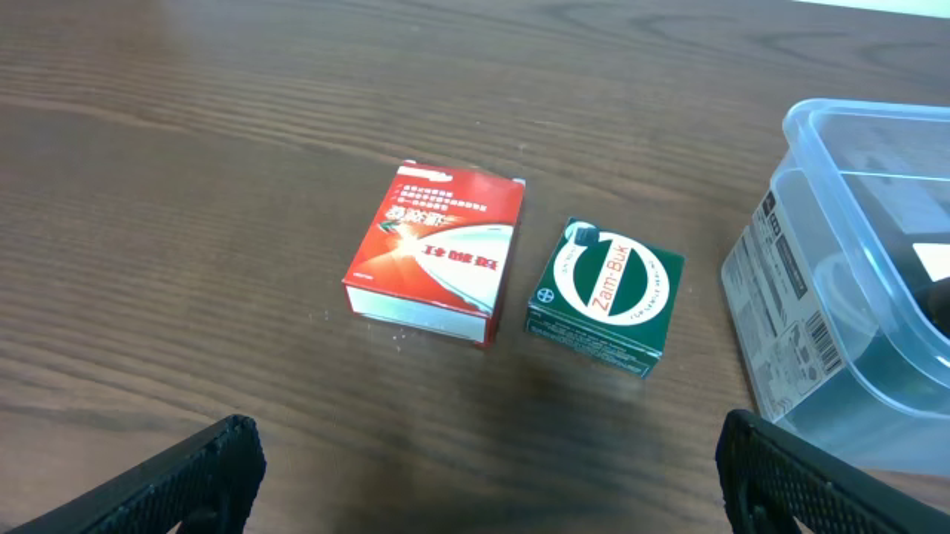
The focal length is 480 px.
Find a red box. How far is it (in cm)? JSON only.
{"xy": [423, 279], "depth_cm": 22.3}
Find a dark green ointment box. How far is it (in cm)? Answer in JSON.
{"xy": [604, 291], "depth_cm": 22.7}
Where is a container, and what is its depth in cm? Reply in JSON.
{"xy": [836, 269], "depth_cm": 16.2}
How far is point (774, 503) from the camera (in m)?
0.078
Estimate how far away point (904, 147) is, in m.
0.197
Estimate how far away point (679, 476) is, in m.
0.203
